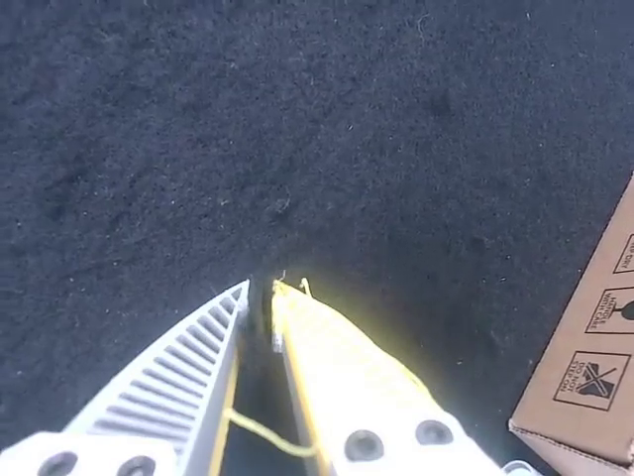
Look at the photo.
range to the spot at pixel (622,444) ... 0.134 metres
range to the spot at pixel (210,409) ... 0.089 metres
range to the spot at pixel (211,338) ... 0.106 metres
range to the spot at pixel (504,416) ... 0.179 metres
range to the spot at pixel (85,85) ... 0.159 metres
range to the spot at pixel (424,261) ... 0.183 metres
